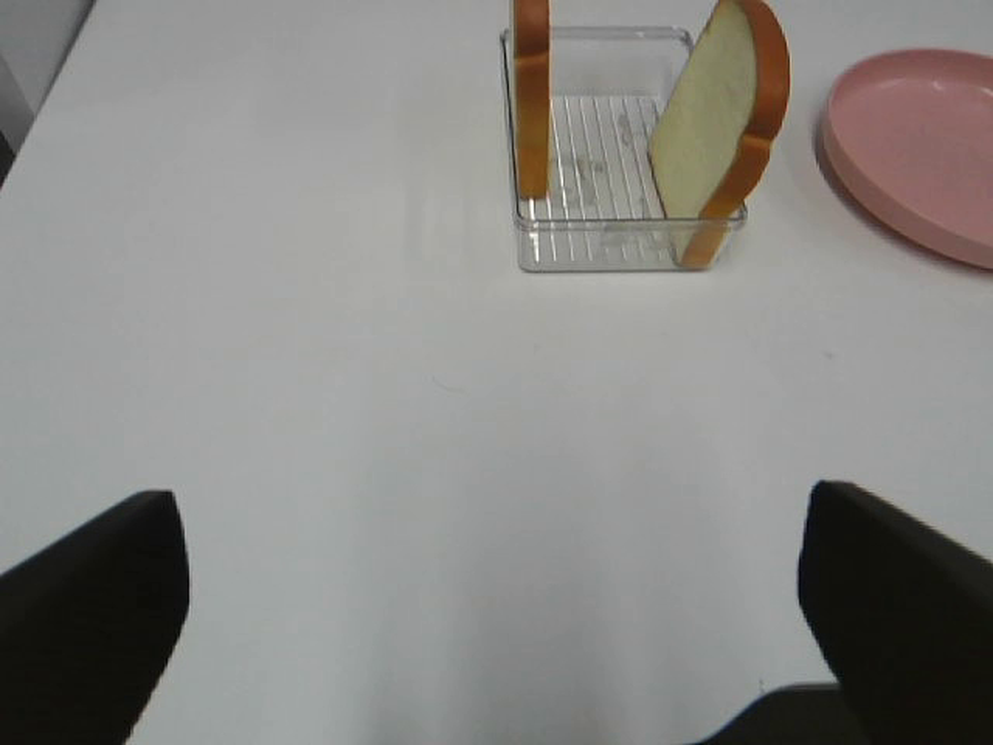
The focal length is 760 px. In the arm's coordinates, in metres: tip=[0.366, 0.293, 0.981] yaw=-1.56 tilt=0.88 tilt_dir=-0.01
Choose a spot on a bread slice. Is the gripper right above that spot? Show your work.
Bread slice: pixel (719, 124)
Going straight down, the gripper lands at: (461, 692)
Error right in the picture ≈ 0.134 m
Error up in the picture ≈ 0.283 m
Picture right, in the arm's axes = (cos(yaw), sin(yaw)) = (cos(-1.56), sin(-1.56)) = (0.011, -1.000)
Picture up, in the arm's axes = (-sin(yaw), cos(yaw)) = (1.000, 0.011)
Move = error right × picture right + error up × picture up = 0.134 × (0.011, -1.000) + 0.283 × (1.000, 0.011) = (0.284, -0.131) m
Target = tip + move = (0.366, 0.293) + (0.284, -0.131) = (0.650, 0.162) m
Length of the move = √(0.284² + (-0.131)²) = 0.313 m
Lined up (within 0.02 m)? 0.313 ≥ 0.02, so no
